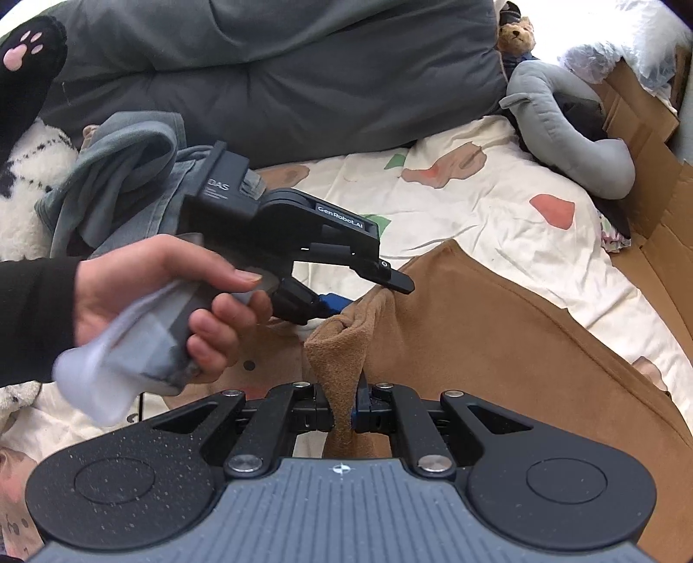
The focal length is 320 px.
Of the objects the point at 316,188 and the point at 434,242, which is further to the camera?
the point at 316,188

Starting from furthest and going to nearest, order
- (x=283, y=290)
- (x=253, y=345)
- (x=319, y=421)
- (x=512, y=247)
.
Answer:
(x=512, y=247), (x=253, y=345), (x=283, y=290), (x=319, y=421)

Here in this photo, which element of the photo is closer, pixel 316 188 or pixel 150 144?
pixel 150 144

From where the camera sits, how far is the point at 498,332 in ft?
0.971

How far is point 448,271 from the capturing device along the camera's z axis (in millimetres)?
350

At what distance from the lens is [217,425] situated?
6.4 cm

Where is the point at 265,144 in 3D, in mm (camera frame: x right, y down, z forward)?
(-135, -252, 511)

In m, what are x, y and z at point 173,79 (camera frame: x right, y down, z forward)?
(-0.293, -0.364, 0.409)

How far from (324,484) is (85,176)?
0.378 metres

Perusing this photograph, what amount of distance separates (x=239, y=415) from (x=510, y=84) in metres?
0.616

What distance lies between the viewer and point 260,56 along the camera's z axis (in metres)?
0.411

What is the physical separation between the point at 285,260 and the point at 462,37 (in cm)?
51.8

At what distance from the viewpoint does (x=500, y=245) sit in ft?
1.226

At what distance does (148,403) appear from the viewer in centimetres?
25.3

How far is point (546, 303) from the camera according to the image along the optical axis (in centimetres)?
31.0

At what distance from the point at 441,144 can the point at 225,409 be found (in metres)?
0.550

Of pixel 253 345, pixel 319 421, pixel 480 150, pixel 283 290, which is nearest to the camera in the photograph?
pixel 319 421

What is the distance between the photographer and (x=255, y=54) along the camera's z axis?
407 mm

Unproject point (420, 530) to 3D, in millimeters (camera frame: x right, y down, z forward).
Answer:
(12, 38, 38)

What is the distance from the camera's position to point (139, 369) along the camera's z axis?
0.140 meters

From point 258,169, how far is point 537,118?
0.492 metres

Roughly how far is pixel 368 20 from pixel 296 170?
0.974 feet

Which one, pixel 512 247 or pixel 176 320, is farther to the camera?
pixel 512 247
